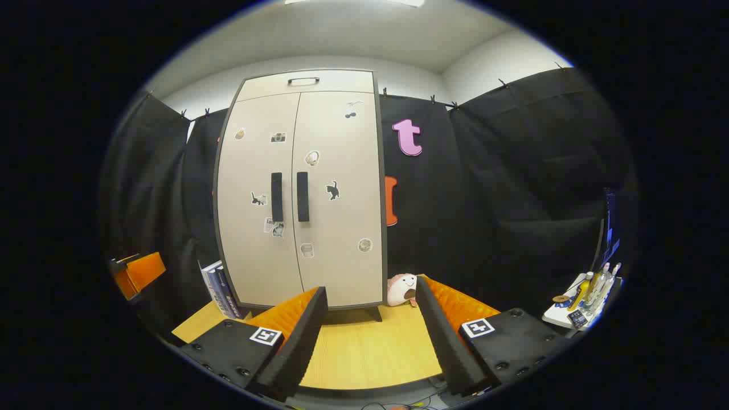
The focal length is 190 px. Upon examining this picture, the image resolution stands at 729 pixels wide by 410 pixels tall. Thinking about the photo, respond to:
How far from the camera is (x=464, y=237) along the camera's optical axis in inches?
42.34

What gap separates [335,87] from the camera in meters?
0.516

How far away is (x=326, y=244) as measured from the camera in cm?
53.9

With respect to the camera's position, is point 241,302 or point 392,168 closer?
point 241,302

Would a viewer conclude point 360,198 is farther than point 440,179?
No

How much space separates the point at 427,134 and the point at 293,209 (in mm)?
929

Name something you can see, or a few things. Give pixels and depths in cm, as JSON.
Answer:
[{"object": "soft pink plush toy", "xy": [402, 289], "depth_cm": 75.7}]

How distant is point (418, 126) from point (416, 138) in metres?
0.105

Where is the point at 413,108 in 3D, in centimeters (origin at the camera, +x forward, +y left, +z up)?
(96.7, -30.3, 72.9)

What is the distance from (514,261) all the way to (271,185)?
1222 millimetres

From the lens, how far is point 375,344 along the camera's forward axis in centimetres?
48.2

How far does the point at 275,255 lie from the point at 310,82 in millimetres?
704

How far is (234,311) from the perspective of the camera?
19.28 inches

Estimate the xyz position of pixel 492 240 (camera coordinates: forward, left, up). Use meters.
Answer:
(0.901, -0.775, -0.211)

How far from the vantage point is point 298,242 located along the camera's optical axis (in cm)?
52.2

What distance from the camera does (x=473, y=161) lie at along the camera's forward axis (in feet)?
3.316

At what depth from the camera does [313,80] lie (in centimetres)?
49.6
